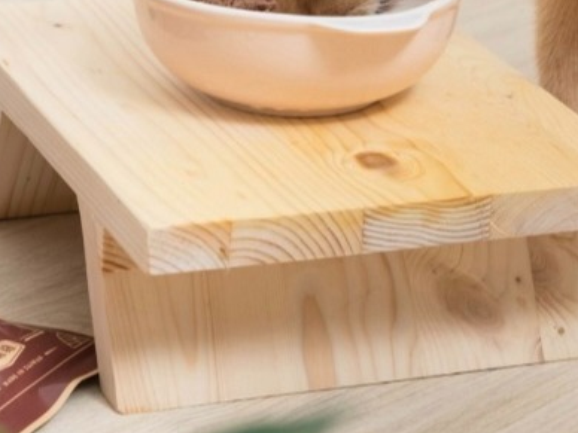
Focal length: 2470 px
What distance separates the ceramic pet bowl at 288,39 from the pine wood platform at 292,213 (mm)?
89 mm
